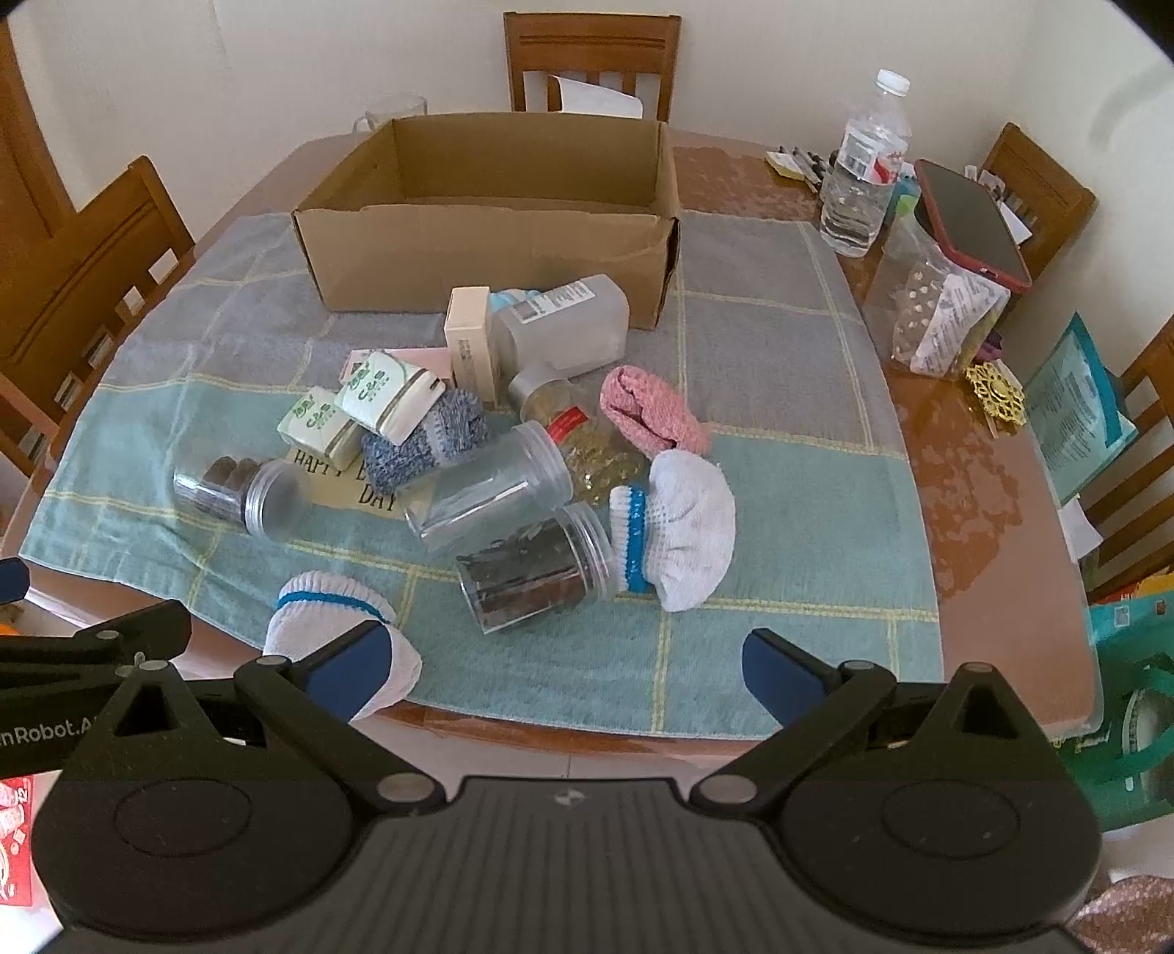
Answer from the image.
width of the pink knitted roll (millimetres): 36
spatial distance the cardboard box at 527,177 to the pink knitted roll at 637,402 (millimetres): 364
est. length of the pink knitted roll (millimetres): 57
